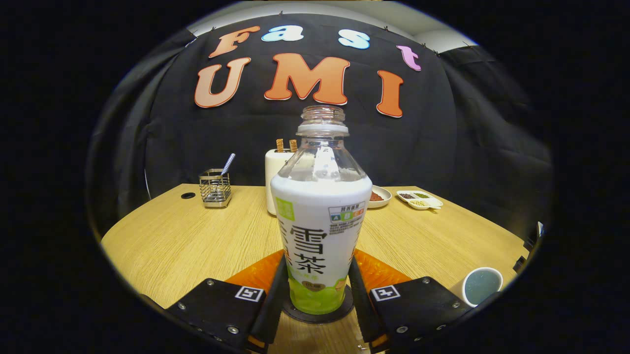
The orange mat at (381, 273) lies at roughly 0.09 m from the camera.
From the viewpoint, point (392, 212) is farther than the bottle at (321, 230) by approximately 0.33 m.
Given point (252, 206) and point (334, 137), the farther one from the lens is point (252, 206).
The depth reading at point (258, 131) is 0.59 m.
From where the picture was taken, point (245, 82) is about 0.51 m away.
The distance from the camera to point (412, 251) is 0.24 m.
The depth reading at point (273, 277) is 0.09 m.
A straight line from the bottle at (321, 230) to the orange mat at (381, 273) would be 0.06 m long.
